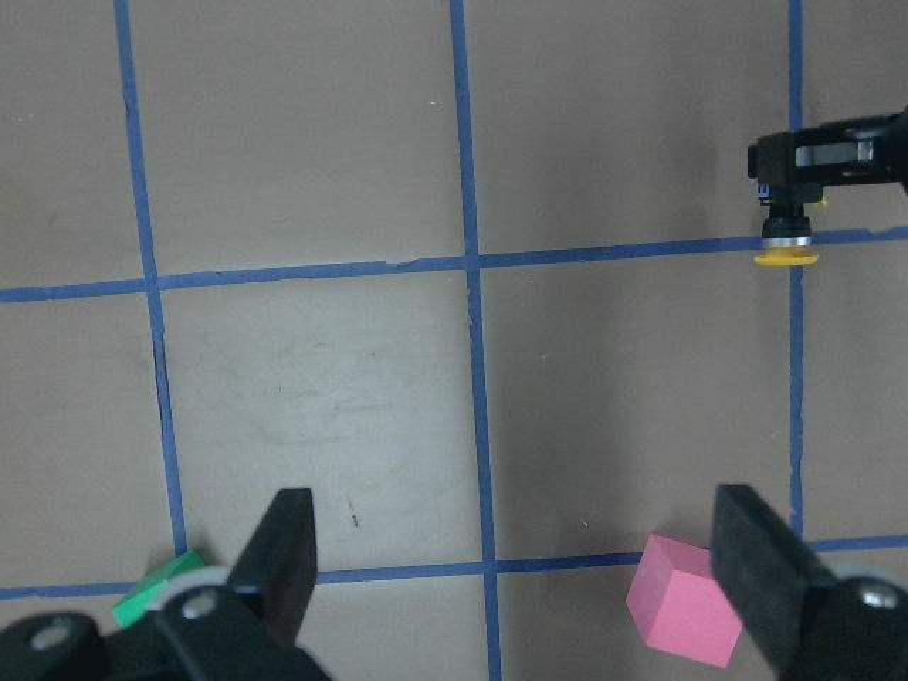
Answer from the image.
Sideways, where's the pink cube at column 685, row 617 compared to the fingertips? Right: 5.3 inches
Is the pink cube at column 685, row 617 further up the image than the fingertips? No
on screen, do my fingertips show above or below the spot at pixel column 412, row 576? Above
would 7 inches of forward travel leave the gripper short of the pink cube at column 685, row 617 Yes
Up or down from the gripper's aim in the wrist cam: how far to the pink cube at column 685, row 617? Down: 8.3 inches
